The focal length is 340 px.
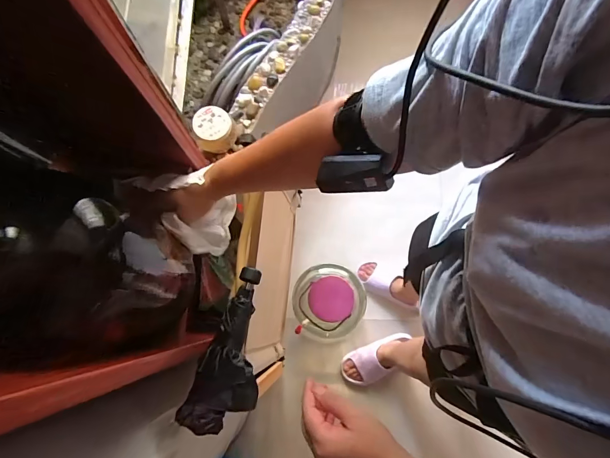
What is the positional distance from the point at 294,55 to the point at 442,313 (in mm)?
940

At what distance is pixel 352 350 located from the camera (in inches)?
47.60

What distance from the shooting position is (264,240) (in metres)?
1.241

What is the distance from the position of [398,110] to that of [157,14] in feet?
3.460

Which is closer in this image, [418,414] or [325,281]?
[325,281]

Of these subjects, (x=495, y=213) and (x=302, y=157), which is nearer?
(x=495, y=213)

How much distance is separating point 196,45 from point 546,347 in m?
1.604

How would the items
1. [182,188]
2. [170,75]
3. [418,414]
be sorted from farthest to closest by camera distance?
[418,414], [170,75], [182,188]

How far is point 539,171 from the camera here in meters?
0.194

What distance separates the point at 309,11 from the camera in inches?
43.53

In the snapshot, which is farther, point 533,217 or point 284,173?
point 284,173

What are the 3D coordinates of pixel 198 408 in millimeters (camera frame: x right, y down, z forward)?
(-159, 270, 511)

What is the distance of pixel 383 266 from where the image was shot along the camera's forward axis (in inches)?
48.87

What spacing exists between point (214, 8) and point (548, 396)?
1733 millimetres

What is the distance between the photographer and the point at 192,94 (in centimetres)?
139.8

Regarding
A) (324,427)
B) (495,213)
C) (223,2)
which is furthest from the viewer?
(223,2)

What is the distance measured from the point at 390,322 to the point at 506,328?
1048mm

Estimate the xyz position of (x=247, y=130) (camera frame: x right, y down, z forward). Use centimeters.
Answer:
(-16.9, -29.2, 100.4)

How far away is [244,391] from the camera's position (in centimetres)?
53.3

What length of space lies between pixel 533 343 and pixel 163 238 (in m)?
0.395

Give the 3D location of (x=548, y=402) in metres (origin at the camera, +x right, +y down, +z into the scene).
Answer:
(0.141, 0.101, 0.198)

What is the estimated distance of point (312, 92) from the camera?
1.454 meters

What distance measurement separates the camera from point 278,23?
1.478 metres
